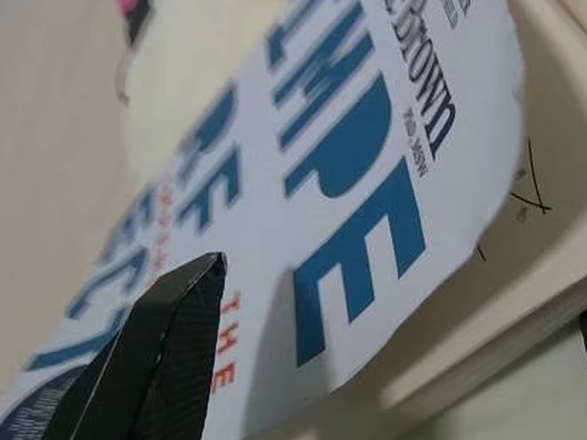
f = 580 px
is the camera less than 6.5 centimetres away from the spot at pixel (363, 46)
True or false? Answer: false
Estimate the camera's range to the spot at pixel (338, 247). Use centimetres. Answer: 12.1 centimetres
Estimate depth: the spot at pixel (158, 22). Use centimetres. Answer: 30.5 centimetres
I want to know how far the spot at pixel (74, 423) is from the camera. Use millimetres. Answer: 73 millimetres
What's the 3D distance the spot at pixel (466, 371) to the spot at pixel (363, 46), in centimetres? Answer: 8.5 centimetres
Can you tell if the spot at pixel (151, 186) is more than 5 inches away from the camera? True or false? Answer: true
